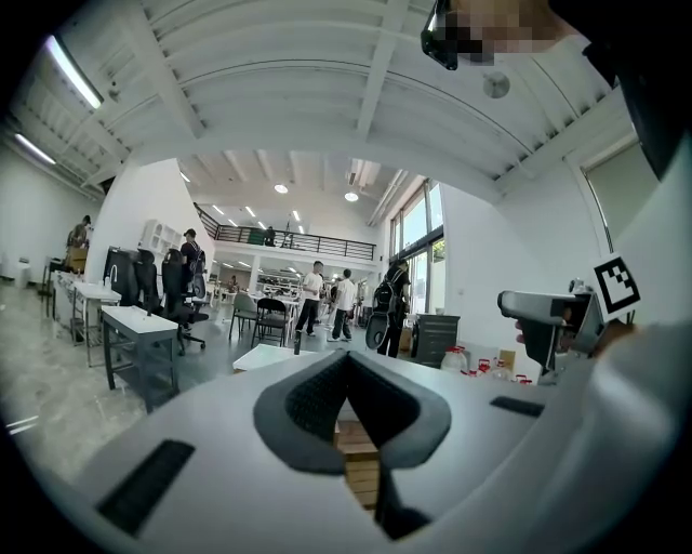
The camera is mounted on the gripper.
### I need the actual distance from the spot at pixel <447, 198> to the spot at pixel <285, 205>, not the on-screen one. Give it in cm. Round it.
599

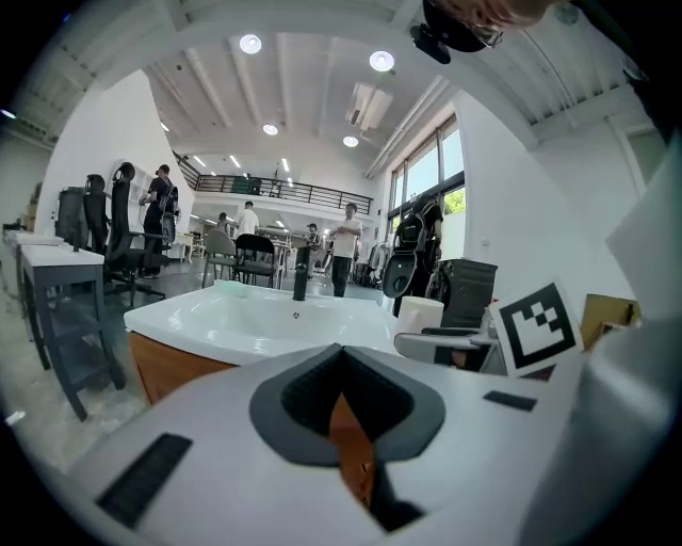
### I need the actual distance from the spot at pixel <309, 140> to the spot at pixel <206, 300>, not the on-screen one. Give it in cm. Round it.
713

